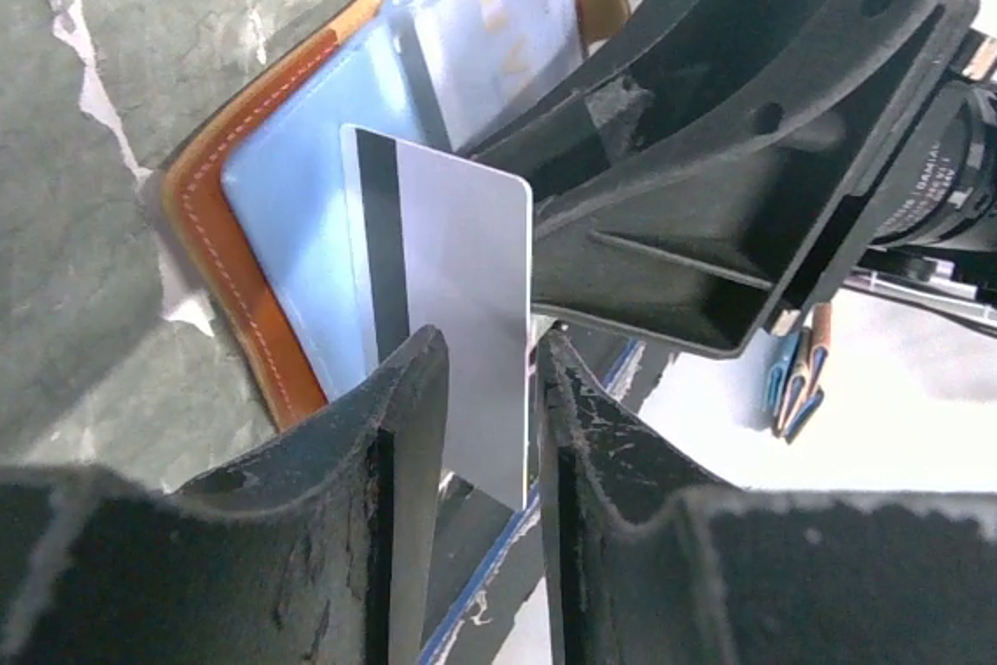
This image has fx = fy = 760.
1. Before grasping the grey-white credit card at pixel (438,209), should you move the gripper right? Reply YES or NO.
NO.
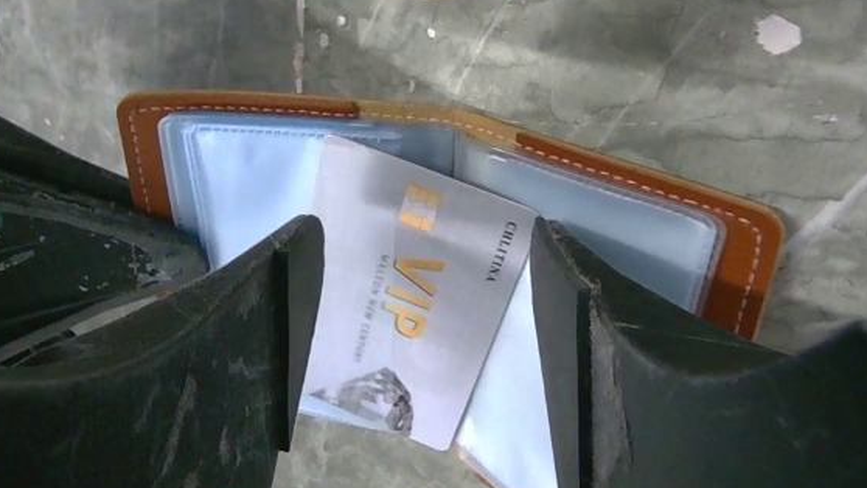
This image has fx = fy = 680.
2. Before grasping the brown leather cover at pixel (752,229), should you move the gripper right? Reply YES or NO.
YES.
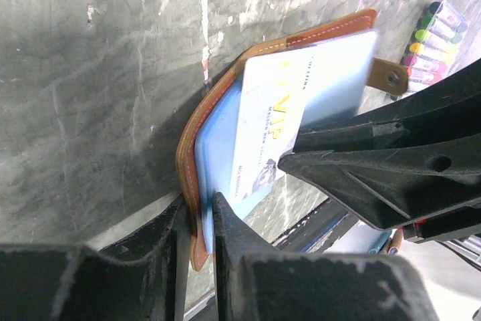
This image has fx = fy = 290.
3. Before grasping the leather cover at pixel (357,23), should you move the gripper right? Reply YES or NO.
YES.
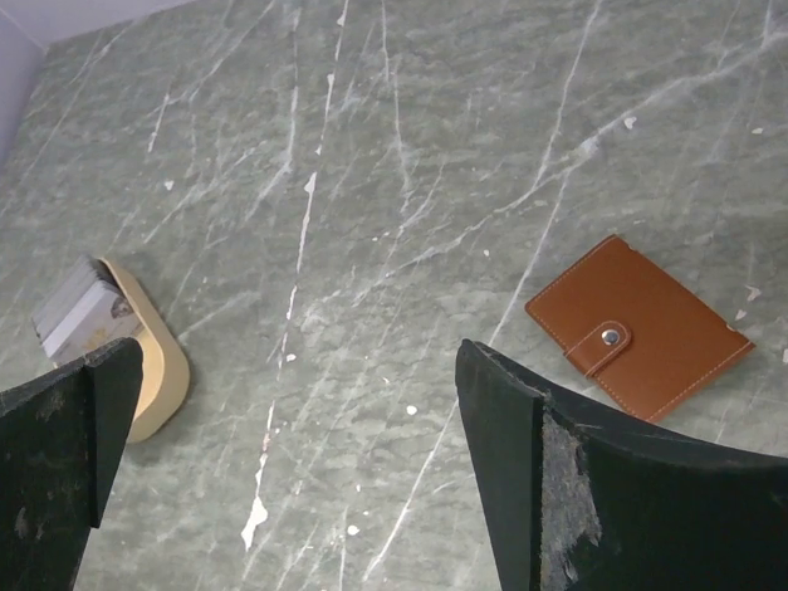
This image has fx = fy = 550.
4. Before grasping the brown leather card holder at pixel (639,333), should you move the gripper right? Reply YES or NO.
YES.
